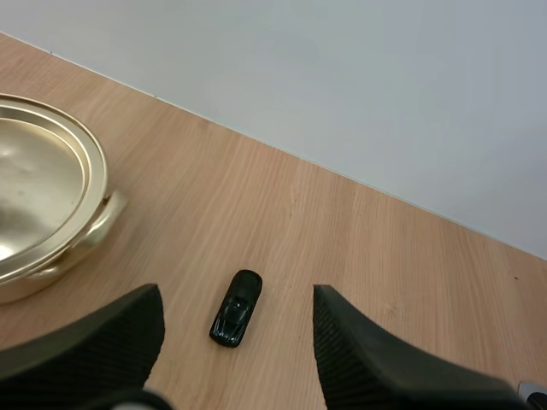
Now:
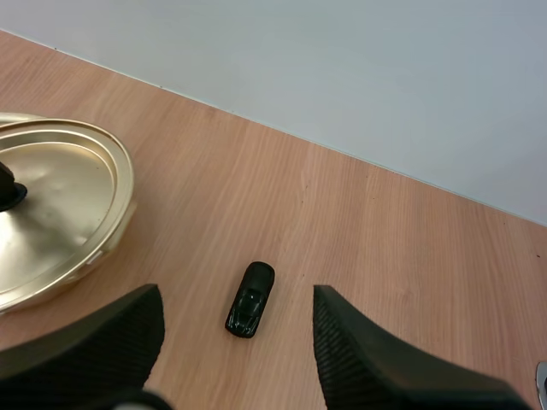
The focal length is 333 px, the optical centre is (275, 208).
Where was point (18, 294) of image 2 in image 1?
out of view
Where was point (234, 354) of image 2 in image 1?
[218, 364]
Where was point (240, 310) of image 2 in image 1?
[226, 318]
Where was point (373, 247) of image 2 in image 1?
[359, 262]
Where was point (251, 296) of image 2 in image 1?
[238, 304]
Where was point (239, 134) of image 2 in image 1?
[231, 146]
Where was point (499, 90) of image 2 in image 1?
[479, 116]
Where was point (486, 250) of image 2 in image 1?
[468, 270]
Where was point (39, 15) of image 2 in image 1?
[38, 19]
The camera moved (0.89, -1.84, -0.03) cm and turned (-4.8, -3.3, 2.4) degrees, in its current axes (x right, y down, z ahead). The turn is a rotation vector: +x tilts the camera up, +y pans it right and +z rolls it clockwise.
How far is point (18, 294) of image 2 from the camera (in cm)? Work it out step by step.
Match in image 1: out of view, so can't triangulate
Depth ≈ 19.9 cm
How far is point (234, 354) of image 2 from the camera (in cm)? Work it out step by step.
Match in image 1: (218, 364)
Lens distortion: small
With the camera's turn undone = (218, 364) rotated by (4.8, 3.3, -2.4) degrees = (245, 332)
Parallax in y = 332 − 354 = -22 px
Pixels from centre = 332 − 208 = 124 px
Depth = (focal length × move down − pixels from centre × move ahead) / parallax = (333 × (-1.84) − 124 × (-0.03)) / (-22) = (-612.72 − (-3.72)) / (-22) = -609 / (-22) = 27.7 cm
